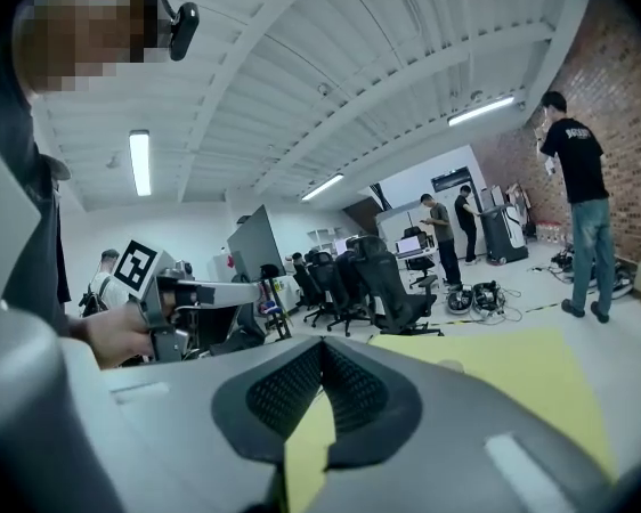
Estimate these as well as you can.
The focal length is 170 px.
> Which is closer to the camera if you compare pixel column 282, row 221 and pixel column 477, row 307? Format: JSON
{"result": "pixel column 477, row 307"}
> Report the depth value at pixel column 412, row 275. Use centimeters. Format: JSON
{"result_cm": 323}
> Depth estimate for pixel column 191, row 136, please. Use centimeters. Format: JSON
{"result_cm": 150}
